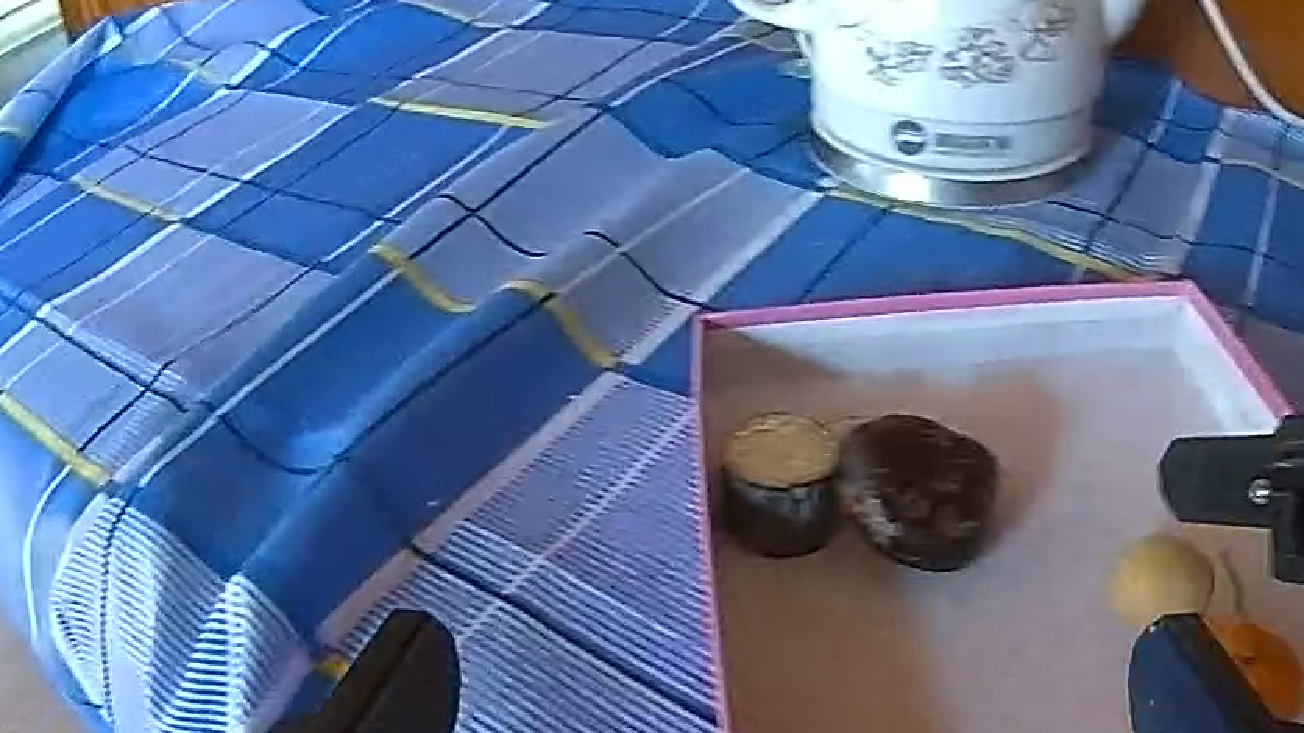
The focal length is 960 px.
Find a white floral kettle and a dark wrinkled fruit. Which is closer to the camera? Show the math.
White floral kettle: pixel (958, 16), depth ≈ 40.0 cm
Dark wrinkled fruit: pixel (916, 481), depth ≈ 26.5 cm
Comparison: 26.5 < 40.0
Closer: dark wrinkled fruit
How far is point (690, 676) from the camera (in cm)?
24.5
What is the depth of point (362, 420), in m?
0.290
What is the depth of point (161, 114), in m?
0.600
